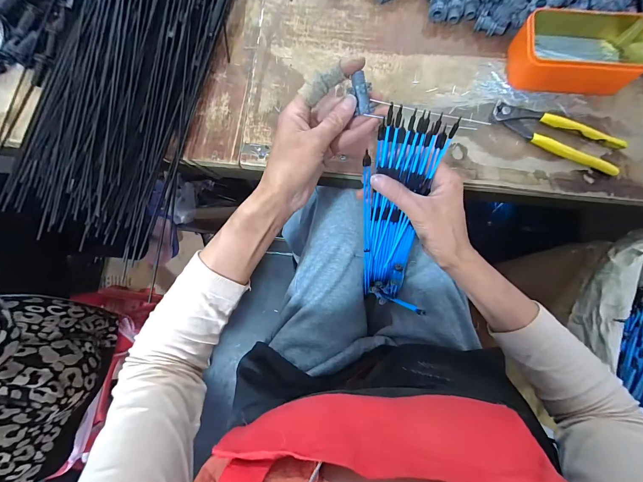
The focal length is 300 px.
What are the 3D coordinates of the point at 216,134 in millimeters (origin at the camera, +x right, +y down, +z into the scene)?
(-134, -135, 388)

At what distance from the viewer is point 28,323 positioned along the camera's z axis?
0.47 metres

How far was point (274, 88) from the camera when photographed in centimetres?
39.7

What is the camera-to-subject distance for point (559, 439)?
305mm

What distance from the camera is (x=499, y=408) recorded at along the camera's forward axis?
245mm

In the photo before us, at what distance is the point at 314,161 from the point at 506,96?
28.5 centimetres

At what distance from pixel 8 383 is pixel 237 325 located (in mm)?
634

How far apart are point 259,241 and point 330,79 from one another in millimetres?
167

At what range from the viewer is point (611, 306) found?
1.233 feet

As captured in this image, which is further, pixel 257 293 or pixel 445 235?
pixel 257 293

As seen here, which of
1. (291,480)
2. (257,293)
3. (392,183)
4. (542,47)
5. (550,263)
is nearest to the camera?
(291,480)

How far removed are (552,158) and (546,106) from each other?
72 millimetres

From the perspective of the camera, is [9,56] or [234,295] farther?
[9,56]

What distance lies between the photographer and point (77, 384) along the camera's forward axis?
0.52 m

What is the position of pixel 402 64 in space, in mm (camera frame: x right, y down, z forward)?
(106, -231, 400)

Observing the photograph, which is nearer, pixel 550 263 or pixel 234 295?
pixel 234 295

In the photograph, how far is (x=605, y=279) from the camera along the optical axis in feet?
1.29

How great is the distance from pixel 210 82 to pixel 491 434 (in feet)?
1.58

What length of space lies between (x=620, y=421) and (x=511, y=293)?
14.6 cm

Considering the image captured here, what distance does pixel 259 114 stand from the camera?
15.45 inches

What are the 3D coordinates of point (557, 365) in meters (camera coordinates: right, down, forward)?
(0.235, 0.124, 0.293)

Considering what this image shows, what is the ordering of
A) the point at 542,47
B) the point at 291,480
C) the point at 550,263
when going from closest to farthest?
the point at 291,480, the point at 542,47, the point at 550,263

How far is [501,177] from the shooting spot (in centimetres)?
37.1
